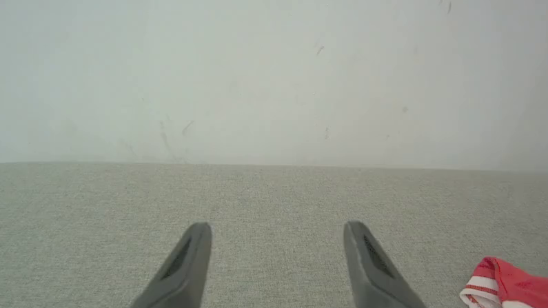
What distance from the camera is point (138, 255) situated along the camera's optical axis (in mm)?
266

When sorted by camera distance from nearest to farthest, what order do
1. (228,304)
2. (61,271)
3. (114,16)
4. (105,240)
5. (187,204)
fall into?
1. (228,304)
2. (61,271)
3. (105,240)
4. (187,204)
5. (114,16)

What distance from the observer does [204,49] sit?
521mm

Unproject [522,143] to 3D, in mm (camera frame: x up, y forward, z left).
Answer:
(20, 605, -458)

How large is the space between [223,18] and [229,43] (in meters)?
0.03

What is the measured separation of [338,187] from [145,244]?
8.38 inches

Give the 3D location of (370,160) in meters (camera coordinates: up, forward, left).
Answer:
(-0.013, 0.613, -0.175)

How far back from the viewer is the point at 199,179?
0.40 m

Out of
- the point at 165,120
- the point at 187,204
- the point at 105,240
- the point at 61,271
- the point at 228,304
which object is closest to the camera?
the point at 228,304

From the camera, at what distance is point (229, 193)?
36.4 centimetres

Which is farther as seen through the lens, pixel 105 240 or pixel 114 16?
pixel 114 16

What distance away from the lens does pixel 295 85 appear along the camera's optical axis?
0.55 m

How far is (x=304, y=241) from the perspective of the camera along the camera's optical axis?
0.28 metres

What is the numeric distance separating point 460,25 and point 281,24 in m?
0.27

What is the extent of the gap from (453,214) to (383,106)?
26.9 centimetres

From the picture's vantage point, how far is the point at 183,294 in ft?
0.25

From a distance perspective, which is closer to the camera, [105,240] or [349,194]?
[105,240]

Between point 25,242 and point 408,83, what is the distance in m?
0.53

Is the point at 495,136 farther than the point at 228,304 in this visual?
Yes

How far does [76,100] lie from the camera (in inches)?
21.80

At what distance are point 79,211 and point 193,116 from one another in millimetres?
275

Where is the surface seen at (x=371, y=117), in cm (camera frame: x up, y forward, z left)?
(6.1, 57.5, -16.5)

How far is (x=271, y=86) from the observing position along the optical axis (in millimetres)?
547
